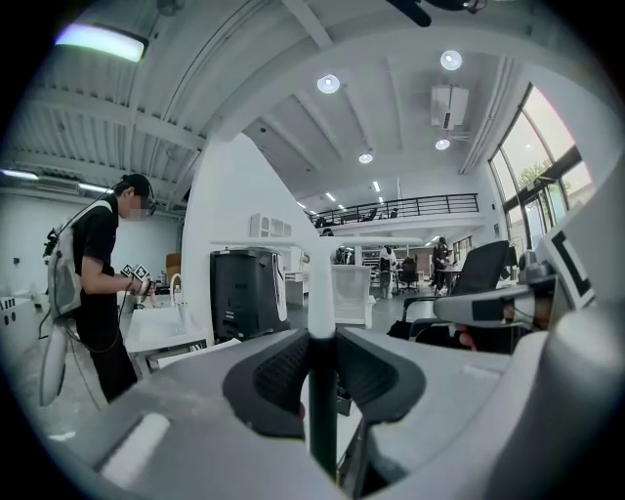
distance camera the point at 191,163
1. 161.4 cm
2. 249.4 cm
1. 161.4 cm
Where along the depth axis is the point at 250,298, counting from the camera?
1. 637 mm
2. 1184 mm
2. 1184 mm
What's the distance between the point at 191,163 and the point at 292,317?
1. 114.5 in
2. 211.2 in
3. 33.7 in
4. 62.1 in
1. 114.5 in
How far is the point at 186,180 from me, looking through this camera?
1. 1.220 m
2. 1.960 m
2. 1.960 m
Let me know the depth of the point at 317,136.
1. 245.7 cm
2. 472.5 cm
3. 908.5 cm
2. 472.5 cm
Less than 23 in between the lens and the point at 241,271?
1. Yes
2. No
2. No
